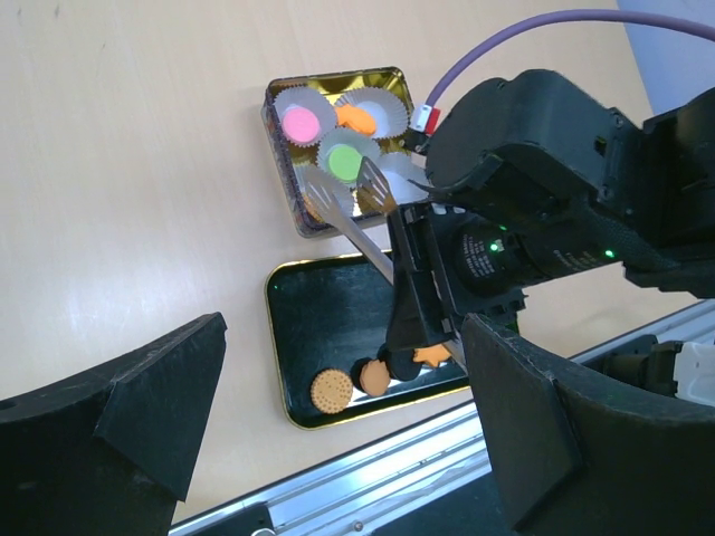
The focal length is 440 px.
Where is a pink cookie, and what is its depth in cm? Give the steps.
Position in the image: (302, 125)
Edges: (301, 107), (301, 143)
Size in the image = 143 - 107 = 36 px
Real size ≈ 4.3 cm
Distance = focal length × real size / size in the image = 440 × 4.3 / 36 = 52.6 cm
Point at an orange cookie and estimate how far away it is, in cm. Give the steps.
Position in the image: (331, 390)
Edges: (331, 370), (331, 413)
Size in the image = 413 - 370 = 43 px
Real size ≈ 4.7 cm
Distance = focal length × real size / size in the image = 440 × 4.7 / 43 = 48.1 cm
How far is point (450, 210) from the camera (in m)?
0.306
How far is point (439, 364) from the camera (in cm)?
53.3
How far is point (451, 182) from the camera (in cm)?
19.9
